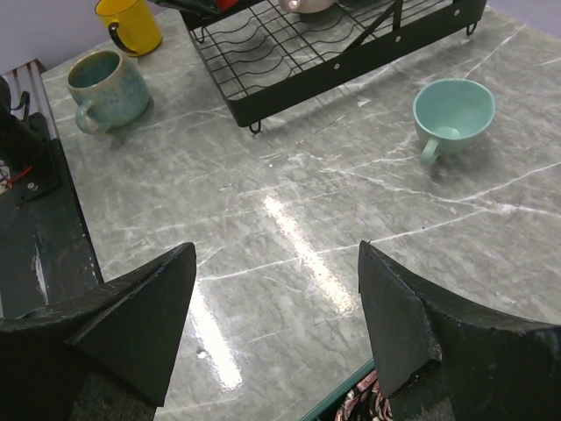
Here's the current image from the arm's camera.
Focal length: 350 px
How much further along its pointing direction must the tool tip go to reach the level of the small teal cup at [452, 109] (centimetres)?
About 28.4 cm along the axis.

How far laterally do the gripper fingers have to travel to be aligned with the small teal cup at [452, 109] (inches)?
8.1 in right, approximately.

